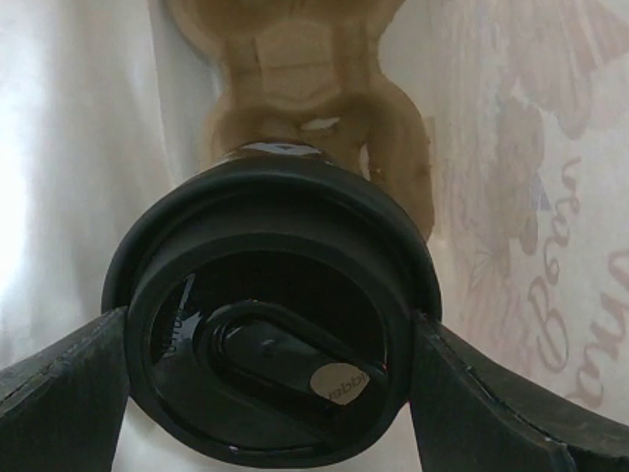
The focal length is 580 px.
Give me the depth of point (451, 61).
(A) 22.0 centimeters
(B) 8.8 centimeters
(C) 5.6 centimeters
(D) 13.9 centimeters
(A)
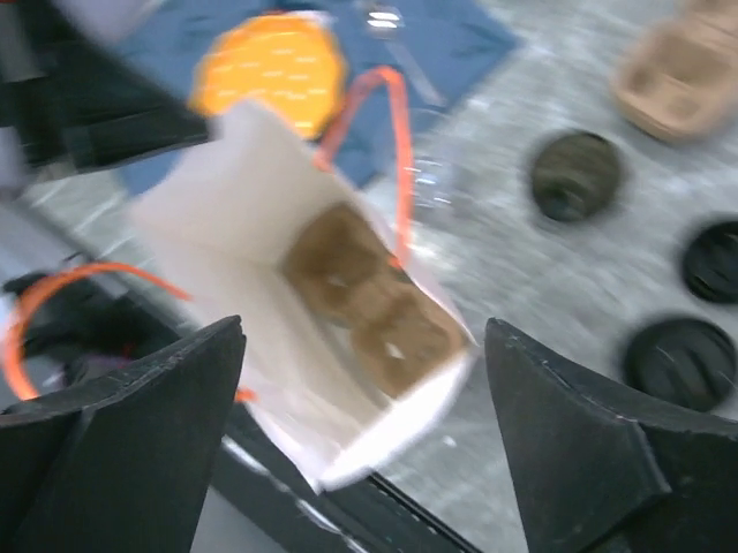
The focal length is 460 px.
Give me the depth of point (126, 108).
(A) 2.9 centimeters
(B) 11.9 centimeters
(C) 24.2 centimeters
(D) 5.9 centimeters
(C)
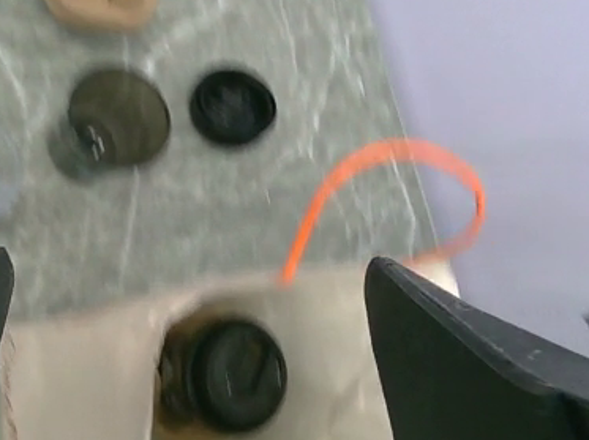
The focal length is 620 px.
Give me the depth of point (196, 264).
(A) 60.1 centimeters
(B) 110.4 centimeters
(A)
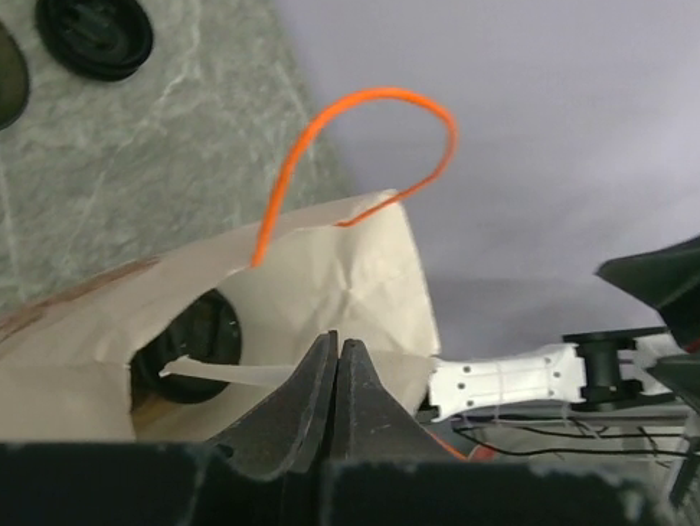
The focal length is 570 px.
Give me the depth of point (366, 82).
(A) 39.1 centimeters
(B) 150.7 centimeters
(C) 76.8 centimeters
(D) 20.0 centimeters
(C)
